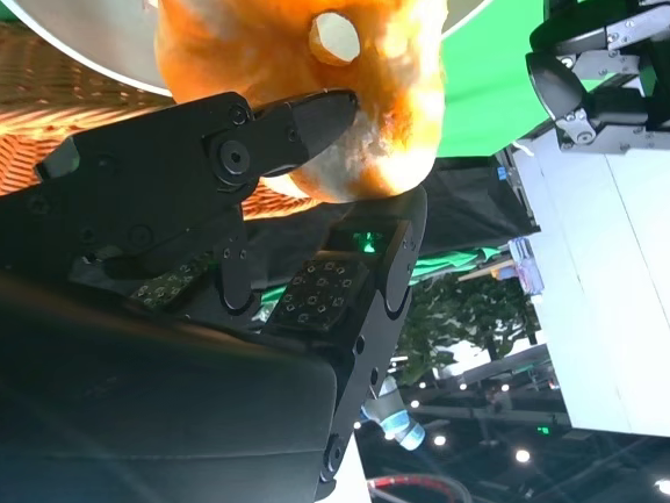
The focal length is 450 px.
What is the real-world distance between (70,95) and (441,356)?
4113 mm

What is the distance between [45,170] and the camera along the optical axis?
0.066 metres

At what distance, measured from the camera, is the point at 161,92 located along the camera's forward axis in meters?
0.213

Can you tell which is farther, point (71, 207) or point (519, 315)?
point (519, 315)

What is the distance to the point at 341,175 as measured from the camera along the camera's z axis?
0.405 ft

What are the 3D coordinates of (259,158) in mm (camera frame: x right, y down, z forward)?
(-14, -17, 83)

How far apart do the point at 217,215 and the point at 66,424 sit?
0.141 feet

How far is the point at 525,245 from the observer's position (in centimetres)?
115.7

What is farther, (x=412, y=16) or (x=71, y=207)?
(x=412, y=16)

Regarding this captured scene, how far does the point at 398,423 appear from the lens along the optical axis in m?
1.131

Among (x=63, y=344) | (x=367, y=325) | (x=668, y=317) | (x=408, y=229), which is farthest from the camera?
(x=668, y=317)

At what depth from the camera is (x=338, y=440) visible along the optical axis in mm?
87

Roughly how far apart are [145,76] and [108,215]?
0.163 meters

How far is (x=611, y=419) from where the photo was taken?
2.249m

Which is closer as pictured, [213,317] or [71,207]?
[71,207]

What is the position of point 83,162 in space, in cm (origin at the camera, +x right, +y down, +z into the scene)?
(-3.5, -1.2, 6.3)

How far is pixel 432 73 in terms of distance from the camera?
0.114 m

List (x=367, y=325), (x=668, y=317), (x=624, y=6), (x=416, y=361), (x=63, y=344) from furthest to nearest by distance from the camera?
(x=416, y=361) → (x=668, y=317) → (x=624, y=6) → (x=367, y=325) → (x=63, y=344)

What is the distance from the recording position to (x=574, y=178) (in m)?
2.220

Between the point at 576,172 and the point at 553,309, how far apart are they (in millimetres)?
758

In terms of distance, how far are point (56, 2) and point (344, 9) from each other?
0.124 metres

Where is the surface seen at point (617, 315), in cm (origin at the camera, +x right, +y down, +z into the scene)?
(135.5, 30.7, 211.8)

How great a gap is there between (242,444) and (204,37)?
9.4 centimetres
